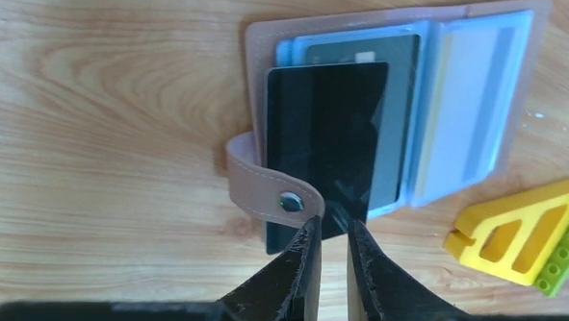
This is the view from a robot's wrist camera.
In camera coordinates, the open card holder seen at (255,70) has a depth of 16 cm.
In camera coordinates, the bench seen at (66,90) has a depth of 14 cm.
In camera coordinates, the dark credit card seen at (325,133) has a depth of 17 cm.
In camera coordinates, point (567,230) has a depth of 30 cm.
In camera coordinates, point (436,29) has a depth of 17 cm.
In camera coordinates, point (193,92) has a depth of 15 cm.
